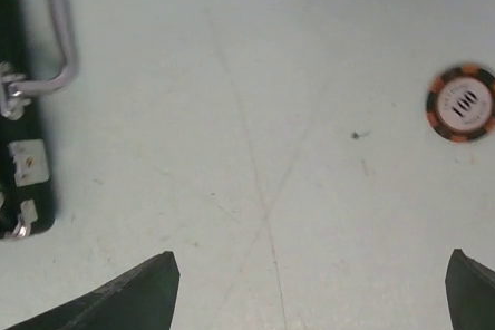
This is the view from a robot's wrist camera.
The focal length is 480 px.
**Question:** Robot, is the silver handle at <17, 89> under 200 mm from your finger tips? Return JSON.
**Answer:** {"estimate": false}

